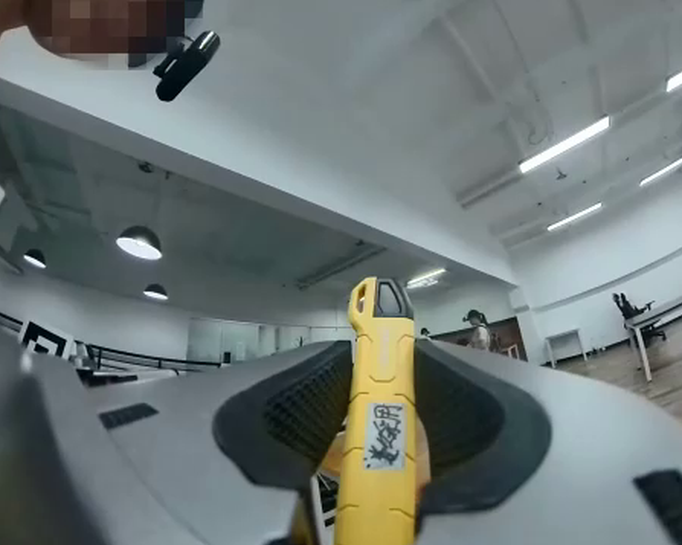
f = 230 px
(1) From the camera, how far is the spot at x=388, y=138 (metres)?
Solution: That's 2.408 m.
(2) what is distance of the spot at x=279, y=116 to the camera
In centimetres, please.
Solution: Maybe 149.6 cm.
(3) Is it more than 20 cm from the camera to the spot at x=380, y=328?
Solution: no
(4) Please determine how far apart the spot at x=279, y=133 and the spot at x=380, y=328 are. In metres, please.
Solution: About 1.758 m, straight-line.
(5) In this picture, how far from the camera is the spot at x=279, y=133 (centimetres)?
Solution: Depth: 146.7 cm.
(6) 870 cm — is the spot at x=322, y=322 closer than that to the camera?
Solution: yes
